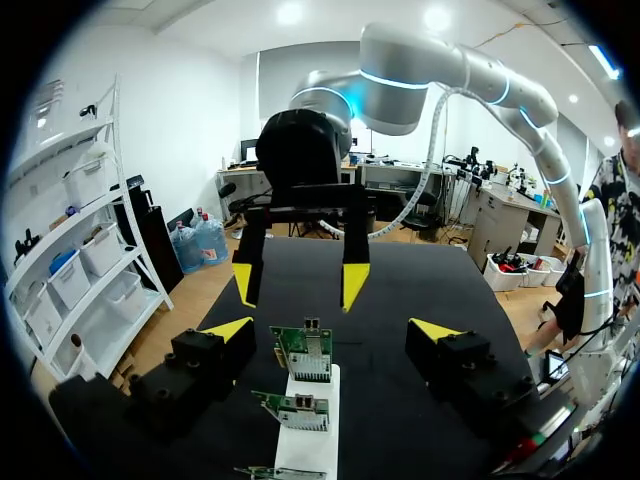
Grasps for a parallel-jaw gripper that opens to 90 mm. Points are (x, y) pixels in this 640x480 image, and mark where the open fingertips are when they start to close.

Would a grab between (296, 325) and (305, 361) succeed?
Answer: Yes

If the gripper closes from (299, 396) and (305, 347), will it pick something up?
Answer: No

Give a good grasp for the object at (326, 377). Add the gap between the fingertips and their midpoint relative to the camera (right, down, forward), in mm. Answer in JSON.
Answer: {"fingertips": [[266, 343], [340, 343]], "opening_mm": 84, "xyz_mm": [-30, 112, 216]}

